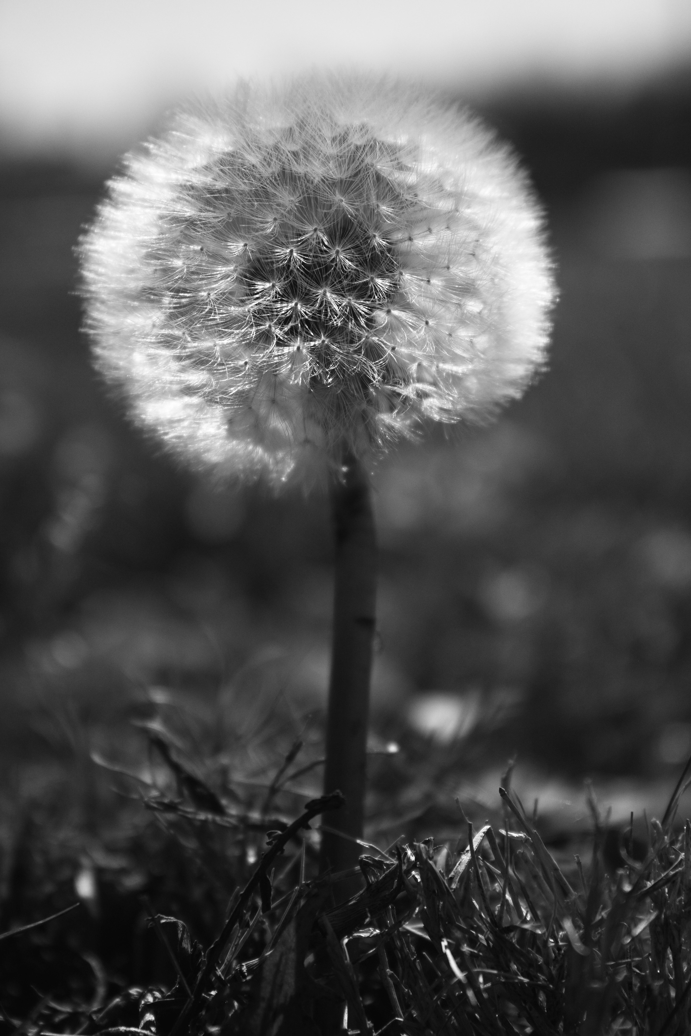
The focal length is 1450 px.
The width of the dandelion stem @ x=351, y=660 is 0.004 metres.
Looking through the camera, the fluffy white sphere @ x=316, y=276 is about 0.143 metres away.
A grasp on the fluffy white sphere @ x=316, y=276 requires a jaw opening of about 0.046 metres.
